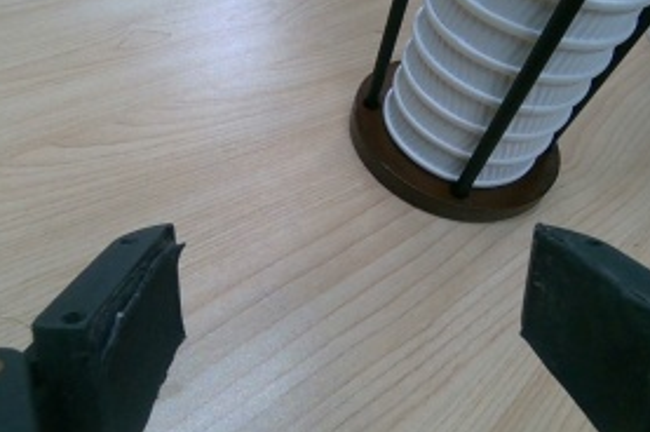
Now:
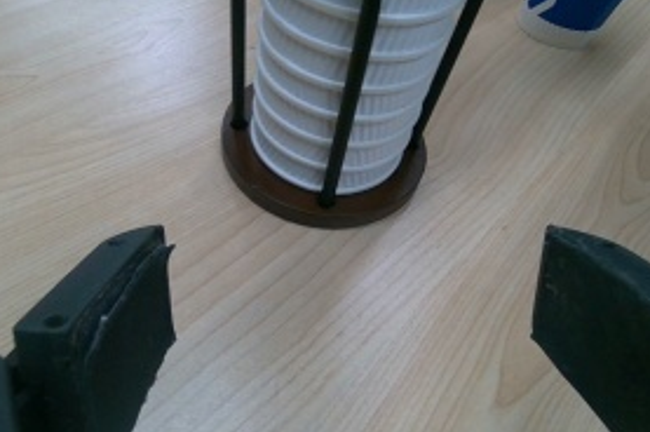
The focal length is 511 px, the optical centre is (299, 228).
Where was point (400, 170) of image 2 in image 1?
[533, 170]
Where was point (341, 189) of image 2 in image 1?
[478, 180]
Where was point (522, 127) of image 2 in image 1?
out of view
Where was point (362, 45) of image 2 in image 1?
[557, 28]
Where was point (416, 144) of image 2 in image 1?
[551, 147]
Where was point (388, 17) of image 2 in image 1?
[591, 0]
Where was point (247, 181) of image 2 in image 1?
[379, 161]
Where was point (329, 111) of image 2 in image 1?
[491, 96]
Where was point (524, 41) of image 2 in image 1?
out of view
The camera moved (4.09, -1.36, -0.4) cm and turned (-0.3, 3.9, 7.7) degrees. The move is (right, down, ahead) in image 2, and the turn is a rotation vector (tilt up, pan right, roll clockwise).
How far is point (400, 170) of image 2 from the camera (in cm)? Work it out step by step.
In image 1: (533, 170)
Lens distortion: small
Without the rotation = (533, 170) rotated by (0.3, -3.9, -7.7) degrees = (483, 141)
Disparity in x = 483 - 400 = 83 px
Pixels from centre = 483 - 299 = 184 px
Depth = (focal length · move right - pixels from centre · move ahead) / disparity = (511 · 4.09 - 184 · (-0.4)) / 83 = (2089.99 - (-73.6)) / 83 = 2163.59 / 83 = 26.1 cm
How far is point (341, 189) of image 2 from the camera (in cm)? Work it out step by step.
In image 1: (478, 180)
Lens distortion: small
Without the rotation = (478, 180) rotated by (0.3, -3.9, -7.7) degrees = (432, 158)
Disparity in x = 432 - 341 = 91 px
Pixels from centre = 432 - 299 = 133 px
Depth = (focal length · move right - pixels from centre · move ahead) / disparity = (511 · 4.09 - 133 · (-0.4)) / 91 = (2089.99 - (-53.2)) / 91 = 2143.19 / 91 = 23.6 cm
